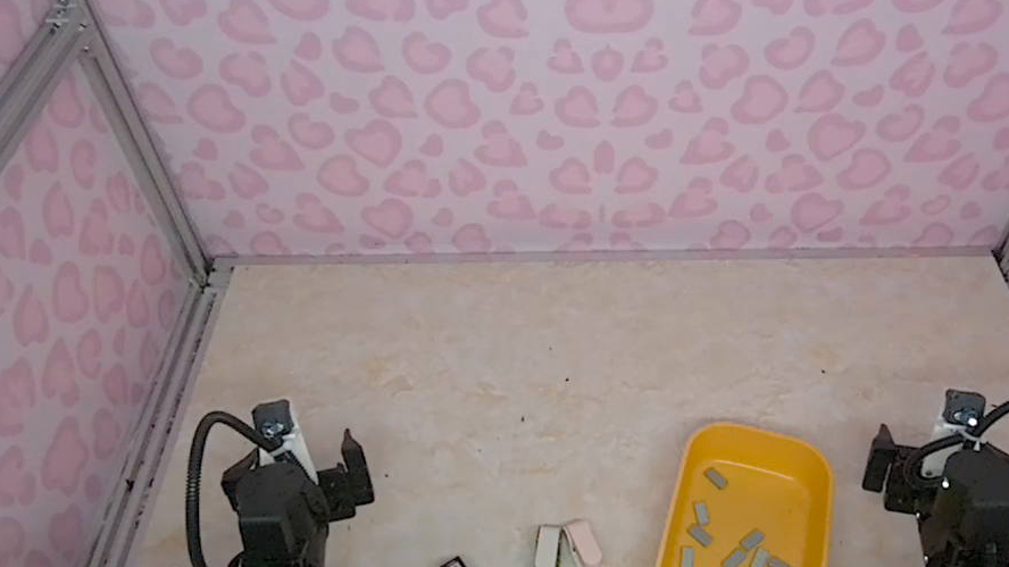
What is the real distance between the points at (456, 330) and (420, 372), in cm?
8.3
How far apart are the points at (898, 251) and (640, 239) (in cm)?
38.2
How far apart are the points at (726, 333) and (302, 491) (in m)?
0.628
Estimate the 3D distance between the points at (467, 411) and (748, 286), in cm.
43.9
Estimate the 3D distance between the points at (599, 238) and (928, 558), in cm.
65.0
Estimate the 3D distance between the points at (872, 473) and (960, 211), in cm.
52.7
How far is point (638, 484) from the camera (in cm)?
100.5
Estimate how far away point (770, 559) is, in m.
0.933
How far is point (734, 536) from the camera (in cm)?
95.4
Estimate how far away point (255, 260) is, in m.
1.258
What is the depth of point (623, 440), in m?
1.036
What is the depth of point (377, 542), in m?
0.972
